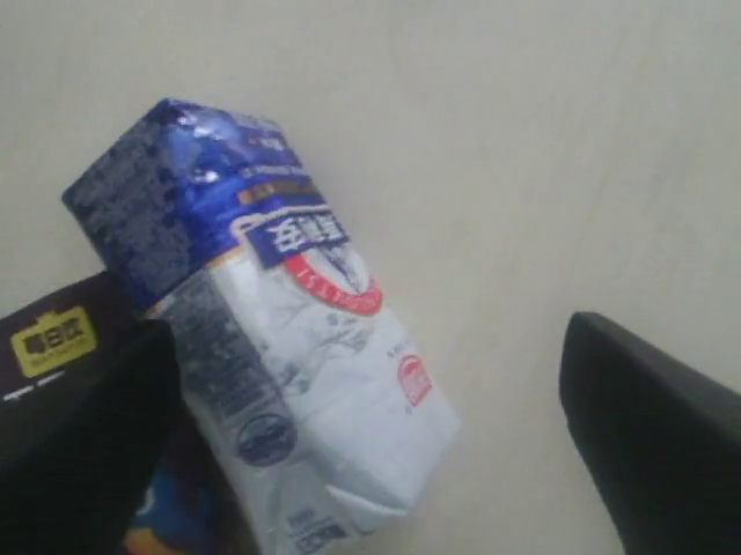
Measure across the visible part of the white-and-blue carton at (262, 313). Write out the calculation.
Physical span ≈ 10.2 cm
Edges: (149, 111), (381, 524)
Apparent span = √((381 - 149)² + (524 - 111)²) = 474 px
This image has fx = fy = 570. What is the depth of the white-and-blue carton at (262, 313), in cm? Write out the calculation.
Distance from the camera = focal length × physical span / apparent span = 570 × 10.2 / 474 = 12.3 cm
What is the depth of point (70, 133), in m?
0.190
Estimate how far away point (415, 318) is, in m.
0.169
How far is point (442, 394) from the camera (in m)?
0.166
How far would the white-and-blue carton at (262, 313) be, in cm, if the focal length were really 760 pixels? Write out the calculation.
Distance from the camera = focal length × physical span / apparent span = 760 × 10.2 / 474 = 16.4 cm
